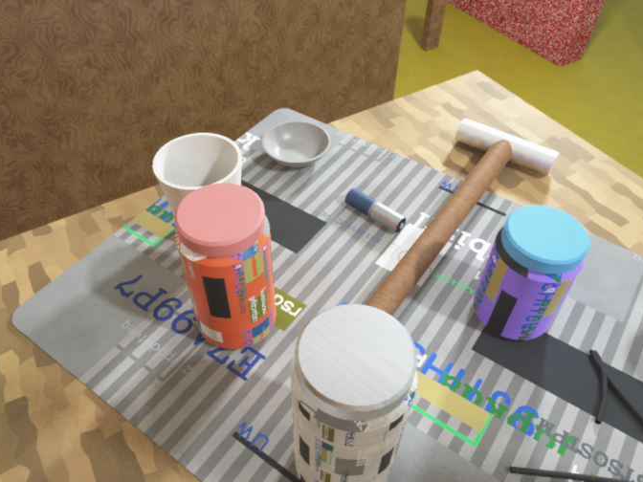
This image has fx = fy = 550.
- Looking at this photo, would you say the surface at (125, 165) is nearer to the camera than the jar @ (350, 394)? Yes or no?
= no
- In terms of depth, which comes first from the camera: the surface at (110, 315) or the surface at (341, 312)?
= surface at (341, 312)
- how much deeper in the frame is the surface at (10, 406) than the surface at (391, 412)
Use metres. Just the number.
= 0.136
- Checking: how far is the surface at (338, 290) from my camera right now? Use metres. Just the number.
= 0.503
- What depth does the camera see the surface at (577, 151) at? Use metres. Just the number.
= 0.650
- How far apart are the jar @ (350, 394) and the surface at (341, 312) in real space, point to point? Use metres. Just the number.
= 0.050
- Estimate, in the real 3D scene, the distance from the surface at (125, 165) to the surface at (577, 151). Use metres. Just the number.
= 0.593
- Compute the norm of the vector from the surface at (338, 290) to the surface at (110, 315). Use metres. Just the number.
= 0.205
